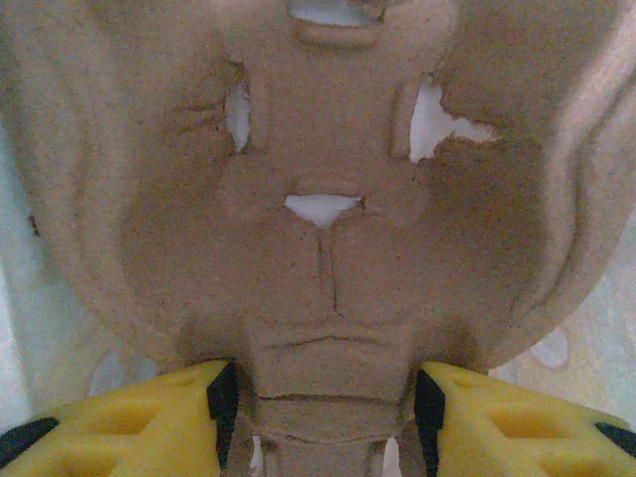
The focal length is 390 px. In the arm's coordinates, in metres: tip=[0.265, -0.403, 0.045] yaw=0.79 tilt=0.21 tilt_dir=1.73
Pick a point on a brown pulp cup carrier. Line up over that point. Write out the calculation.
Brown pulp cup carrier: at (327, 247)
Going straight down, the gripper lands at: (323, 380)
Gap right in the picture ≈ 0.003 m
Gap up in the picture ≈ 0.028 m
Picture right, in the arm's axes = (cos(yaw), sin(yaw)) = (cos(0.79), sin(0.79)) = (0.704, 0.710)
Picture up, in the arm's axes = (-sin(yaw), cos(yaw)) = (-0.710, 0.704)
Move = gap right · picture right + gap up · picture up = 0.003 · (0.704, 0.710) + 0.028 · (-0.710, 0.704) = (-0.018, 0.022) m
Target = tip + move = (0.265, -0.403) + (-0.018, 0.022) = (0.247, -0.381) m
Length of the move = √((-0.018)² + 0.022²) = 0.028 m
Already lined up (within 0.02 m)? 0.028 ≥ 0.02, so no
